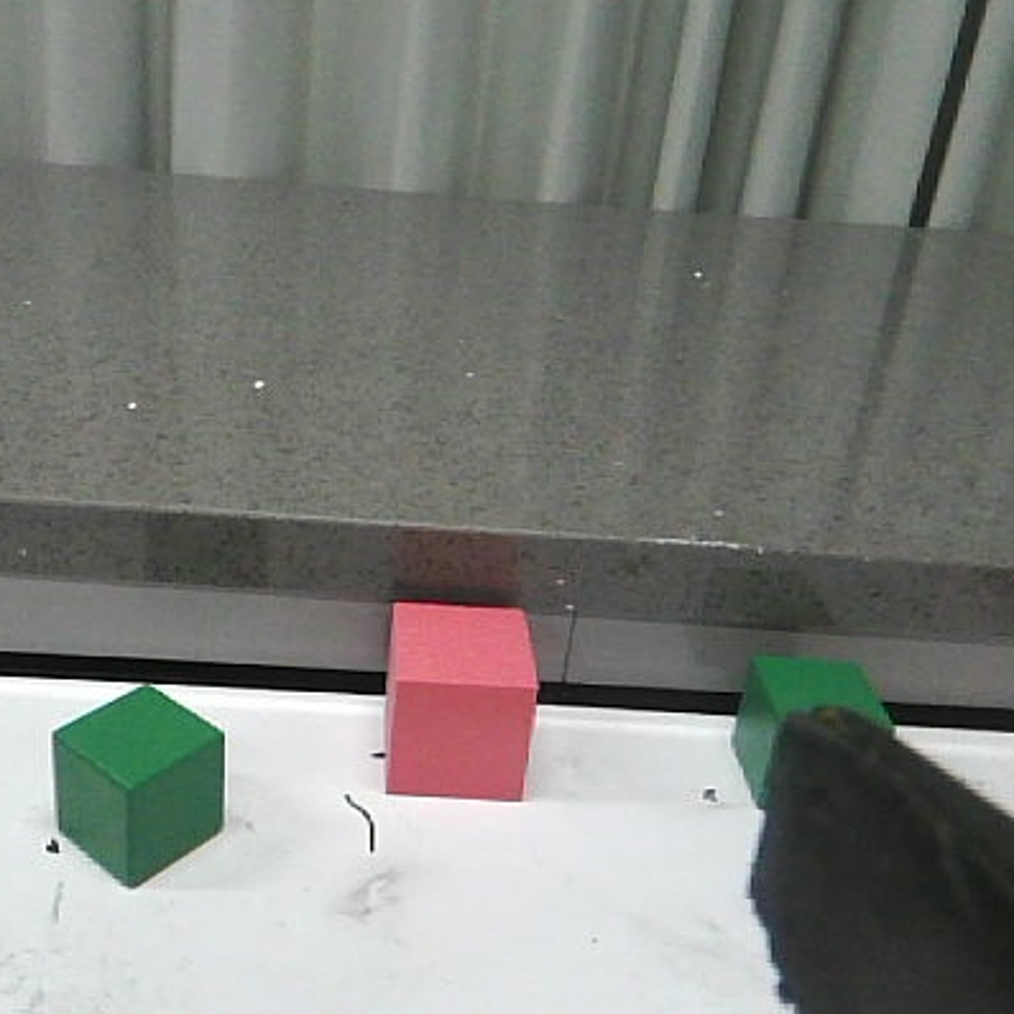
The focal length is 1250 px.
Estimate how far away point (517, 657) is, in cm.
53.1
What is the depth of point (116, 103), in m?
1.127
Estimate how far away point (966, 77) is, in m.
1.094
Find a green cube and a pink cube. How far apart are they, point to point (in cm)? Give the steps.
Green cube: pixel (136, 762), depth ≈ 47.2 cm
Pink cube: pixel (461, 711), depth ≈ 51.7 cm
Gap in the image plane ≈ 12.5 cm
Depth gap = 51.7 - 47.2 = 4.5 cm
Straight-line distance = √(gap in the image plane² + depth gap²) = √(12.5² + 4.5²) = 13.3 cm
